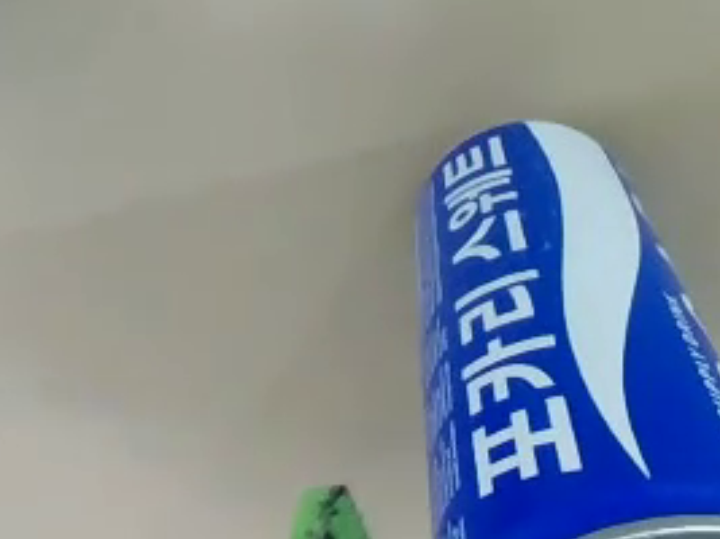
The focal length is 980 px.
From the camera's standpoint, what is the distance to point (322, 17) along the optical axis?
21.0 centimetres

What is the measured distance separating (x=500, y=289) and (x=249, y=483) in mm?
146

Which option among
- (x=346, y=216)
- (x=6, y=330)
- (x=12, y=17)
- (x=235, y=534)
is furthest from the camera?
(x=235, y=534)

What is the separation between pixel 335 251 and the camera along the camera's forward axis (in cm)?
24.0

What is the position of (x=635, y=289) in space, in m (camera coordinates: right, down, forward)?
(0.045, 0.004, 0.156)

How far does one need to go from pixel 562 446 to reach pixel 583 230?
57 millimetres

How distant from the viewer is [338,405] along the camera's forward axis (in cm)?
26.5

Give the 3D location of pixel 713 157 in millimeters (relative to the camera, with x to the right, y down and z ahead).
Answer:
(84, -26, 222)

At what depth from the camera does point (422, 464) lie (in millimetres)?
275

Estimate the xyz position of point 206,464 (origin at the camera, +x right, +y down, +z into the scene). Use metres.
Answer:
(-0.046, 0.056, 0.279)

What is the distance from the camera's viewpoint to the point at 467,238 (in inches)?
7.14

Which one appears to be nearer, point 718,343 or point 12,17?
point 12,17

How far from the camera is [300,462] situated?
0.28 metres

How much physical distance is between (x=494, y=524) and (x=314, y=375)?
0.466 ft

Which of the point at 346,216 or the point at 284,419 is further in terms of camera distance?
the point at 284,419

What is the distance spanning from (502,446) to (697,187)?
4.80 inches

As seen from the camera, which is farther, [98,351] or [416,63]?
[98,351]

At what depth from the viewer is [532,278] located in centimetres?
16.0

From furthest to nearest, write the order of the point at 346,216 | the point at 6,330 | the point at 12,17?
the point at 6,330, the point at 346,216, the point at 12,17

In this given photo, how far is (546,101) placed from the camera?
0.22m

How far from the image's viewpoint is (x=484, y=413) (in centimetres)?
14.0

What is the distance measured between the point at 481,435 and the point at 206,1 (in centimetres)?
12.1

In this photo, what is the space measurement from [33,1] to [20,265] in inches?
2.78
